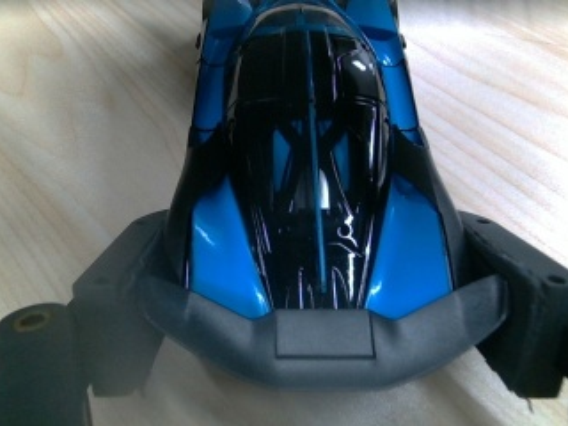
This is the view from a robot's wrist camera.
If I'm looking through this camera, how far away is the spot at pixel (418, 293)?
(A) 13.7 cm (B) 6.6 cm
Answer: (B)
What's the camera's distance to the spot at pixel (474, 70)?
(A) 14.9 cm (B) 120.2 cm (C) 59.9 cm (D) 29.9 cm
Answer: (A)
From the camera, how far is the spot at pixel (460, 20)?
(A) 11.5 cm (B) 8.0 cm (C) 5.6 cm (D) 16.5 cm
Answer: (D)
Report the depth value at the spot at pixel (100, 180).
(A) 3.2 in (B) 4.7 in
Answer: (B)
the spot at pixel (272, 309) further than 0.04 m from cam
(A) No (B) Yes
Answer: (B)
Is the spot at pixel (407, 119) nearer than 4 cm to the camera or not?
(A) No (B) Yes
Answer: (A)
